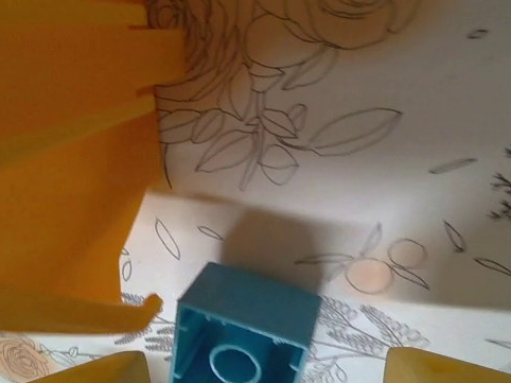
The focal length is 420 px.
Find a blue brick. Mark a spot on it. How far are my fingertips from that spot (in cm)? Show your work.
Where the fingertips would meet: at (267, 368), depth ≈ 9.3 cm
Blue brick: at (245, 325), depth ≈ 9.1 cm
Forward = object depth - fingertip depth = 9.1 - 9.3 = -0.2 cm
Right of the fingertips ≈ -0.5 cm
Down from the fingertips ≈ -1.0 cm
Straight-line distance = sqrt(forward^2 + right^2 + down^2) = sqrt((-0.2)^2 + (-0.5)^2 + (-1.0)^2) = 1.1 cm
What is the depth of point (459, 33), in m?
0.08
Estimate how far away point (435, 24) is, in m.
0.08
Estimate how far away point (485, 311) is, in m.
0.10
